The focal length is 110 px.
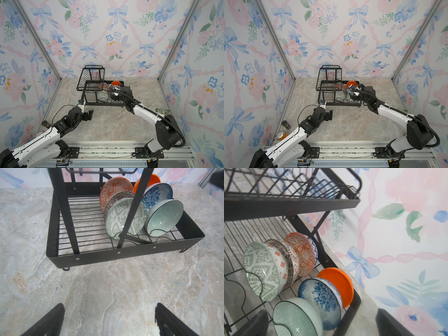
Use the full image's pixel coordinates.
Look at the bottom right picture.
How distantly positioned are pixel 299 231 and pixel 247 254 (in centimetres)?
20.0

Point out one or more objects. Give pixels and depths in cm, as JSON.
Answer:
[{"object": "mint bowl", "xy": [295, 323], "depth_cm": 25.1}]

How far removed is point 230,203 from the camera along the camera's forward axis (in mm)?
71

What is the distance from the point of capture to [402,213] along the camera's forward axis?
1.221 feet

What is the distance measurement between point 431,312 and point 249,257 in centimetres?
57.0

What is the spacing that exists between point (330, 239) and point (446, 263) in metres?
0.378

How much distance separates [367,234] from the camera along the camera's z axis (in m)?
0.437

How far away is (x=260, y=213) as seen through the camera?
0.313 ft

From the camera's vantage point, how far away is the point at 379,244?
430mm

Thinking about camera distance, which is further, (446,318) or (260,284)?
(446,318)

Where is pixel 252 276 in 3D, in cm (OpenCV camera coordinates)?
(-20.4, 5.5, 25.7)

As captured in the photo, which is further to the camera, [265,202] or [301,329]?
[301,329]

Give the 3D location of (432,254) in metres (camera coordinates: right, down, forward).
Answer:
(0.279, 0.007, 0.371)

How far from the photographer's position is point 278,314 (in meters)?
0.235

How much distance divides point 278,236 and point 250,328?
14.13 inches

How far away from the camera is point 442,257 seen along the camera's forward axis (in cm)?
36.4

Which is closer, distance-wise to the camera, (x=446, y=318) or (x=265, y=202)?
(x=265, y=202)

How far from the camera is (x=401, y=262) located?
1.365ft
